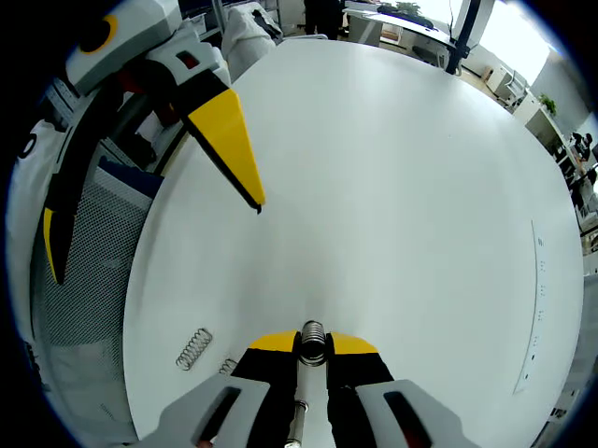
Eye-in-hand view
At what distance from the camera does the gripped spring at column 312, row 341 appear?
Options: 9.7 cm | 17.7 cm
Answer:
9.7 cm
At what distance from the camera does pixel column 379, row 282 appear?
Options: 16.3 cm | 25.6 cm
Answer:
16.3 cm
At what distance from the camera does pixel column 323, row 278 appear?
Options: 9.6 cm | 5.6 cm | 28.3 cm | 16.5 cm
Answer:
16.5 cm
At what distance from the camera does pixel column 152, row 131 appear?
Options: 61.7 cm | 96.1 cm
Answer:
96.1 cm
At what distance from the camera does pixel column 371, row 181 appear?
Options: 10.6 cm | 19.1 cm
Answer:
19.1 cm
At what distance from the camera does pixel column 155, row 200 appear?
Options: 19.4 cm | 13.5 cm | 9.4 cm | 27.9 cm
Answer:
19.4 cm
